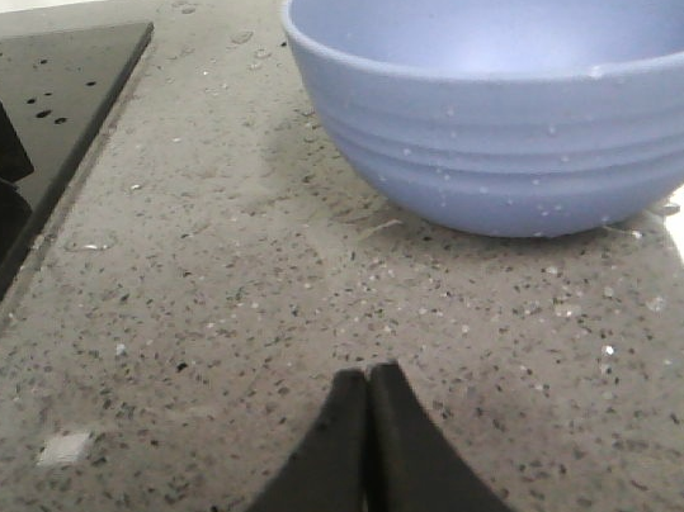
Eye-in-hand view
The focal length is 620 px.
> Estimate depth: the spot at pixel (438, 312). (Unit: millimetres) No need to be exact. Tell me briefly.
Roughly 185 millimeters from the viewpoint.
> how far away is the spot at pixel (565, 461) from the camera in this shot
(Unit: millimetres) No need to be exact. Tell me briefly.
Approximately 141 millimeters.
> The spot at pixel (454, 43) vs the spot at pixel (430, 491): is the first one farther from the camera?
Yes
> How far into the scene is the spot at pixel (590, 233), counting from the camera? (Unit: millimetres) No need to be exact. Tell me briefly.
Its depth is about 206 millimeters.
> Using depth, how far is the spot at pixel (430, 491) from the spot at pixel (590, 233)? (Unit: millimetres) No need to be exact. Tell me briefly.
About 155 millimeters, straight-line.
> Range to the spot at pixel (574, 477)? (Unit: millimetres) No need to be exact. Tell me briefly.
138 millimeters, roughly.
> How far away from the viewer does the spot at pixel (599, 114) sit? (Unit: millimetres) No need to be exact. Tell me briefly.
Depth: 134 millimeters.
